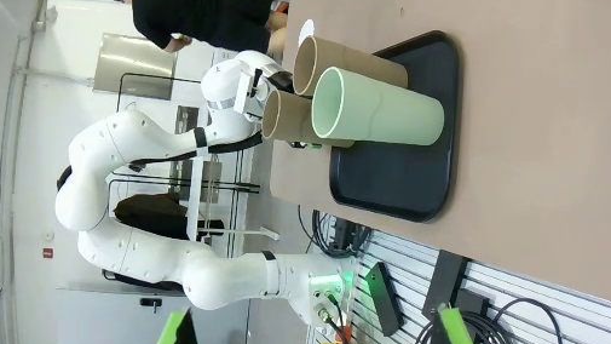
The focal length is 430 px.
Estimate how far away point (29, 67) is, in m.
3.772
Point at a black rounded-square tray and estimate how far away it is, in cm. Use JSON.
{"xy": [402, 181], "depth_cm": 62.7}
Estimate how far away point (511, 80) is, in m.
0.434
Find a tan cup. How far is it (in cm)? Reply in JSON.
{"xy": [318, 53], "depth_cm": 55.6}
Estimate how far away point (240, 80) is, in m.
0.857
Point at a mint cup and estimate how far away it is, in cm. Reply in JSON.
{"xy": [356, 105], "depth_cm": 48.1}
